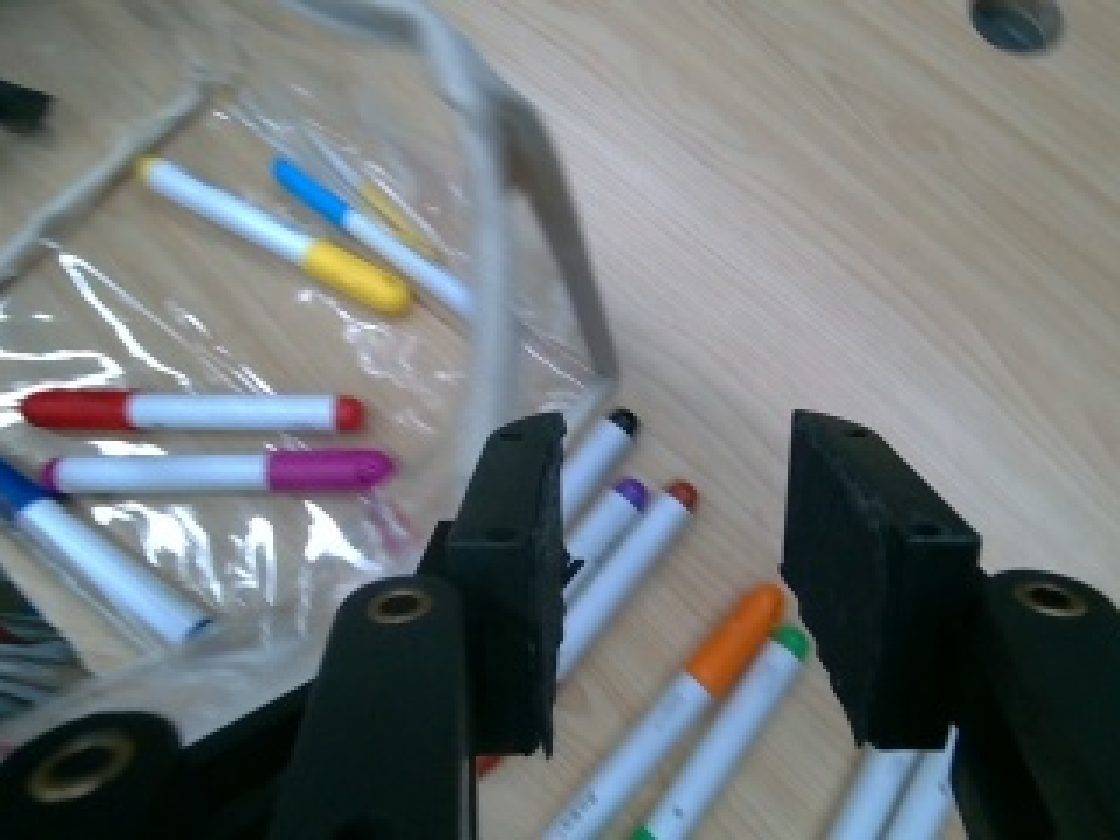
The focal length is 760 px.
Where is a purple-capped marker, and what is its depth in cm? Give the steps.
Location: (327, 470)
Opposite edges: (43, 470), (393, 470)
Size in the image = 393 - 43 = 350 px
Actual size ~ 13.5 cm
Distance = focal length * actual size / size in the image = 760 * 13.5 / 350 = 29.3 cm
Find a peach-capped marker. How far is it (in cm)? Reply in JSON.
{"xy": [719, 663], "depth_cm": 27.8}
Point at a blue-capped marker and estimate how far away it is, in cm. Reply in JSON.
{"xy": [75, 547], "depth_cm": 28.1}
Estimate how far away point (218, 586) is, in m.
0.292
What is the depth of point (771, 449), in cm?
31.7
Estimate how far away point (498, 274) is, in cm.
12.0
